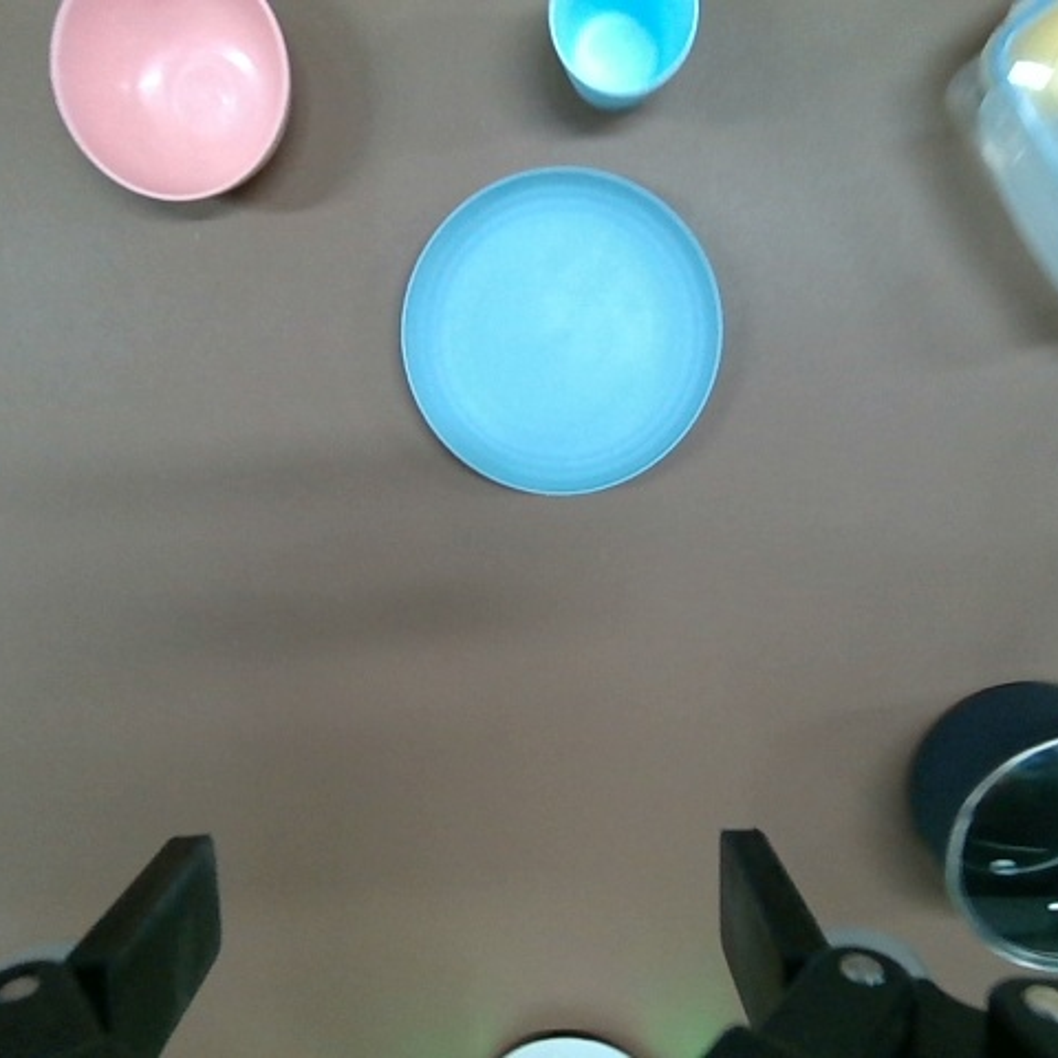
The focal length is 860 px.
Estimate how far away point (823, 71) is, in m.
0.509
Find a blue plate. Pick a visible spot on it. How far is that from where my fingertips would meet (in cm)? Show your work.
Where the fingertips would meet: pixel (471, 843), depth ≈ 16.4 cm
Blue plate: pixel (563, 329), depth ≈ 55.1 cm
Ahead = object depth − fingertip depth = 55.1 − 16.4 = 38.7 cm
Right of the fingertips ≈ 3.3 cm
Down from the fingertips ≈ -19.1 cm
Distance = √(ahead² + right² + down²) = √(38.7² + 3.3² + (-19.1)²) = 43.3 cm
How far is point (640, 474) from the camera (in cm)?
57.0
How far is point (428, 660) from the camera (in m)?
0.609
